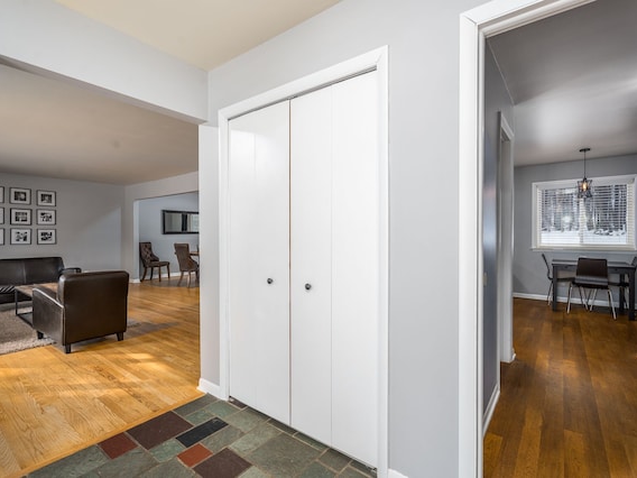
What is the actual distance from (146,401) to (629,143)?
21.7ft

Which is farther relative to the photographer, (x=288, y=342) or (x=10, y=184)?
(x=10, y=184)

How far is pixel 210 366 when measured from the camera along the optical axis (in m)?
2.55

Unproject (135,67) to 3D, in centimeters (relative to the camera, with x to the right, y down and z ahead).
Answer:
(-115, -107, 205)

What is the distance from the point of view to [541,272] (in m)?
6.35

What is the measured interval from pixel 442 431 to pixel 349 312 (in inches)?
26.1

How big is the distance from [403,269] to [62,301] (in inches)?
138

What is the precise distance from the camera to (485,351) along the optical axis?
2185 mm

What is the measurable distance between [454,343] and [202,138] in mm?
2199

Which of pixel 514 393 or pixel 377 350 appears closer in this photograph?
pixel 377 350

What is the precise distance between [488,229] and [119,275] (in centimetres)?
366

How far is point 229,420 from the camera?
2.17 metres

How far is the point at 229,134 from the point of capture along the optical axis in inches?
93.6

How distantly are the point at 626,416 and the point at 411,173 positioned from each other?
93.7 inches

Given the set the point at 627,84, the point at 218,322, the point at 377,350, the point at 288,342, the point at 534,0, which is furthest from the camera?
the point at 627,84

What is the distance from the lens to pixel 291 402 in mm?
2069

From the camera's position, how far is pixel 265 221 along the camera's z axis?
7.12 feet

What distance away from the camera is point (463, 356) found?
1.45 m

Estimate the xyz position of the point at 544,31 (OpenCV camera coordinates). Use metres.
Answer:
(1.36, -1.25, 2.09)

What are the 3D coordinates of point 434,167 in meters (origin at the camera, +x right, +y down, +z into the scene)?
(0.51, -0.32, 1.51)

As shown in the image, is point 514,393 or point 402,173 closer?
point 402,173

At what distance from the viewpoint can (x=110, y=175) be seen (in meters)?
6.93

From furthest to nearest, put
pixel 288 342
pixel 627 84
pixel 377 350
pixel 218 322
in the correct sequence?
pixel 627 84 → pixel 218 322 → pixel 288 342 → pixel 377 350
